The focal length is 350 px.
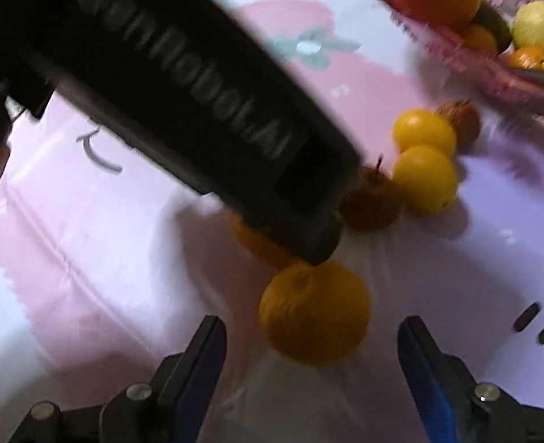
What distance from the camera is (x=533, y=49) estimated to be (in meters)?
0.20

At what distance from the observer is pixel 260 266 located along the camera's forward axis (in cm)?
16.3

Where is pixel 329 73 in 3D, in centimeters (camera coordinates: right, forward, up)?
(4.1, 24.7, 11.2)

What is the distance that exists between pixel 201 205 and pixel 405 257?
0.11 meters

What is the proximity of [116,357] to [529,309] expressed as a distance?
0.20m

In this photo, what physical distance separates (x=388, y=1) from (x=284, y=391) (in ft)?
0.71

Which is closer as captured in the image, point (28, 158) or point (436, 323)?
point (436, 323)

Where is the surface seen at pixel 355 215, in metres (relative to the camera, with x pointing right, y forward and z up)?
(0.038, 0.157, 0.003)

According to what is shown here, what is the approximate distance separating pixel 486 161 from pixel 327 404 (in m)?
0.17

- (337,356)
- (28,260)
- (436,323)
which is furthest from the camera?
(28,260)

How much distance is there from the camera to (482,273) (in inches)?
5.80

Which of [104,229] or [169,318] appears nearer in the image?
[169,318]

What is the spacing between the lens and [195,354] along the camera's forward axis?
3.82 inches

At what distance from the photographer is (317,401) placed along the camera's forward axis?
127 mm

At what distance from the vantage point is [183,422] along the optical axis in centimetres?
7.6

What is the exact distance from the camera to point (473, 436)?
58mm

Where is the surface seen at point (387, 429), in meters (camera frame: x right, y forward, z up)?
(0.044, 0.117, -0.083)

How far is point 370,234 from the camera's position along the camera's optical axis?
16.7cm

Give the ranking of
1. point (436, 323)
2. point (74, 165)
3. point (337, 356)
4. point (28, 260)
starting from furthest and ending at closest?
point (74, 165) → point (28, 260) → point (436, 323) → point (337, 356)

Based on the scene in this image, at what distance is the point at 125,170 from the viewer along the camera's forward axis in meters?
0.21

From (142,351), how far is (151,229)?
6.6 centimetres

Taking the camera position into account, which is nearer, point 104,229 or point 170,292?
point 170,292

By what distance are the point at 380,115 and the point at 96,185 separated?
190mm
